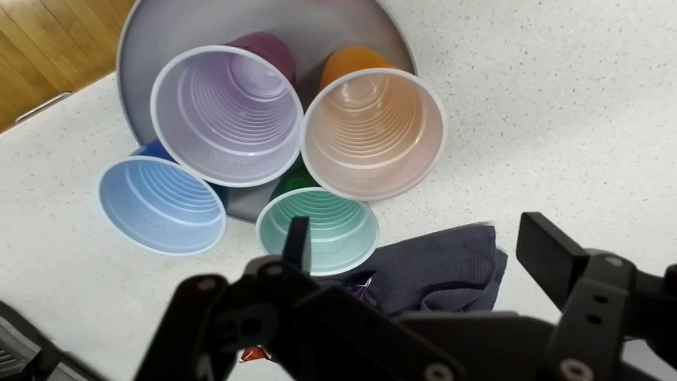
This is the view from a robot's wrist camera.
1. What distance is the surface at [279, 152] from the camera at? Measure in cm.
Estimated at 27cm.
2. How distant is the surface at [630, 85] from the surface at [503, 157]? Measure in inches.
Straight line: 5in.
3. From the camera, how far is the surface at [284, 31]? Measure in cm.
It's roughly 32cm from the lens.
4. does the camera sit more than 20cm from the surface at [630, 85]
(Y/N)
Y.
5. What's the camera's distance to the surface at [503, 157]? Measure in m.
It's about 0.39m away.
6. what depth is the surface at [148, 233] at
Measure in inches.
Somewhere near 12in.
